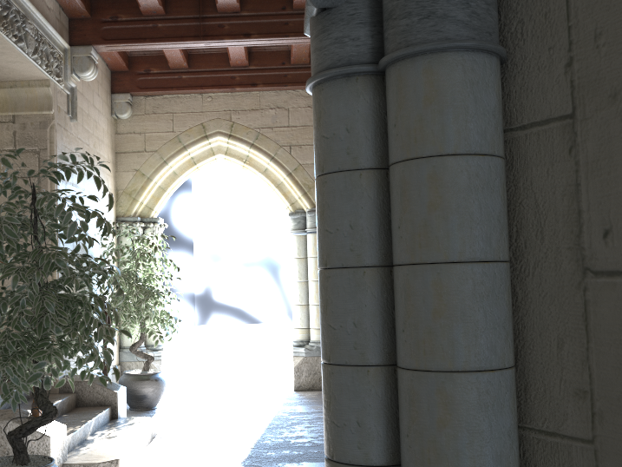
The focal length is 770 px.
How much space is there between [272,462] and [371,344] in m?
2.84

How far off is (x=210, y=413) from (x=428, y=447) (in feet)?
15.5

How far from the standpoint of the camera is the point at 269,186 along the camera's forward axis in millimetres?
7736

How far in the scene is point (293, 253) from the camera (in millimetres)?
7676

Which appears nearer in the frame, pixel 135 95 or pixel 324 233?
pixel 324 233

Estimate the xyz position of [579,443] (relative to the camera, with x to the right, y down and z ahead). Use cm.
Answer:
(56, 44, 165)

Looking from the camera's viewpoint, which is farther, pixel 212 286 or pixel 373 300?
pixel 212 286

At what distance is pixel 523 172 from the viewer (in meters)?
1.78

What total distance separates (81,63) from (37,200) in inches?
124

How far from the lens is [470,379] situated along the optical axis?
1.65m

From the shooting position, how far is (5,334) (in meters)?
3.11

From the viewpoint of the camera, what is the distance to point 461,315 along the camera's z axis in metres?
1.66

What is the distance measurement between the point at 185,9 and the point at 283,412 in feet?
10.8

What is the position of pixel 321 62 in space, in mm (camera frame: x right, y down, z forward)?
(25, -419, 1904)

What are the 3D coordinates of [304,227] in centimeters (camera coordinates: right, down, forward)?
(-6, -6, 765)

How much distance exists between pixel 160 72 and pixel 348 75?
591 centimetres

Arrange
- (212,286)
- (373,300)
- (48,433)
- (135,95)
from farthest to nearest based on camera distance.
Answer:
(212,286)
(135,95)
(48,433)
(373,300)

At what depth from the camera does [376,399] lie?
180cm

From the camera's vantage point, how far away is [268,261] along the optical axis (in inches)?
368

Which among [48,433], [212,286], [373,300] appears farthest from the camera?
[212,286]

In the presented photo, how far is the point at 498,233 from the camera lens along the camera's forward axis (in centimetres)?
171

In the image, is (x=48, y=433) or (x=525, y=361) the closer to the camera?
(x=525, y=361)

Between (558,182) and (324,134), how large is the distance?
552mm
